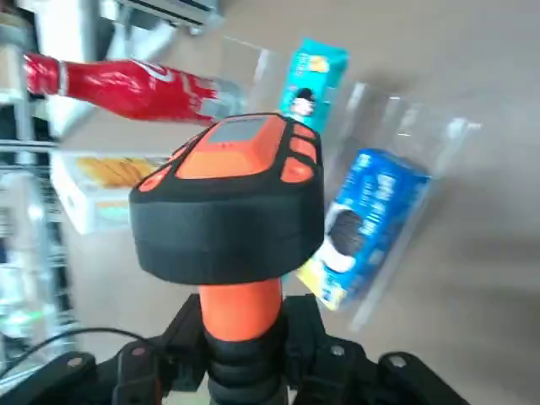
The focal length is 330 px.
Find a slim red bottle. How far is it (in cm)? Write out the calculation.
Position in the image: (127, 87)
Edge pixels: (25, 66), (240, 112)
Size in the image = √((240 − 25)² + (112 − 66)²) = 220 px
True size ≈ 18.3 cm
Distance = focal length × true size ÷ size in the image = 330 × 18.3 ÷ 220 = 27.4 cm
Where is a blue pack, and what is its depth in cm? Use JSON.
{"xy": [371, 221], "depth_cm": 33.0}
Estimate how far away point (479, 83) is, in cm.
32.6
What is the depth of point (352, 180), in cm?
34.2
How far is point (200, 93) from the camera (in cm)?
31.2
